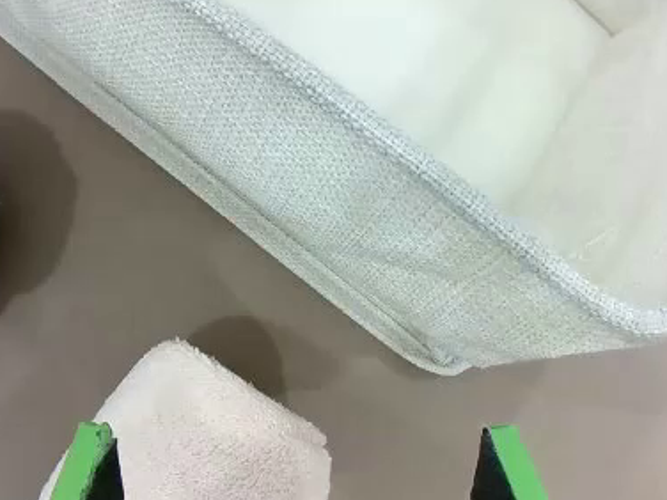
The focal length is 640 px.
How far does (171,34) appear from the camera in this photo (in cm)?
14.3

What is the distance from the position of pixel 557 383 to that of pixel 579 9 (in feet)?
0.605

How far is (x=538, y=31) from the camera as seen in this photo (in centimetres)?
28.7

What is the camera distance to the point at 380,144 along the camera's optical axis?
13.5cm

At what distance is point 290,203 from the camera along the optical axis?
0.190 meters

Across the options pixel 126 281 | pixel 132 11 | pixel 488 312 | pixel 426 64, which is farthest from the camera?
pixel 426 64

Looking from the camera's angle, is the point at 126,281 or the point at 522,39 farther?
the point at 522,39

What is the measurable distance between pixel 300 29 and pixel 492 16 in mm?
92

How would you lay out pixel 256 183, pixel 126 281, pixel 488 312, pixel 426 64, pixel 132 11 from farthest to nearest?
1. pixel 426 64
2. pixel 126 281
3. pixel 256 183
4. pixel 488 312
5. pixel 132 11

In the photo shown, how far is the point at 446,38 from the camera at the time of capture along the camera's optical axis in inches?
10.89

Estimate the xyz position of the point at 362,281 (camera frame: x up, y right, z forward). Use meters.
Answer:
(-0.010, 0.010, 0.217)

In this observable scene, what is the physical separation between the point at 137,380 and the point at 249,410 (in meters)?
0.034

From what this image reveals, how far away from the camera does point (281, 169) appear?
0.564 feet

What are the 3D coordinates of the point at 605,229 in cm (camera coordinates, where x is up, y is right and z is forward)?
(0.7, 8.6, 19.2)

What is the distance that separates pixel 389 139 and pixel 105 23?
86 mm

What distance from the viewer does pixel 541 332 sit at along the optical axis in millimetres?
159

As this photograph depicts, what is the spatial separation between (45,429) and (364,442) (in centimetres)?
12.4

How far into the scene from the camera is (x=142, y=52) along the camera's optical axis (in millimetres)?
160

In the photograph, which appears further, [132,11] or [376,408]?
[376,408]

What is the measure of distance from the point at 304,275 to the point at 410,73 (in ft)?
0.328

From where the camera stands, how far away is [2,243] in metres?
0.226

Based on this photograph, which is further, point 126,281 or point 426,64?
point 426,64

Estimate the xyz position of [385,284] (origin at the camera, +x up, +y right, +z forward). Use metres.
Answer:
(-0.011, 0.016, 0.201)
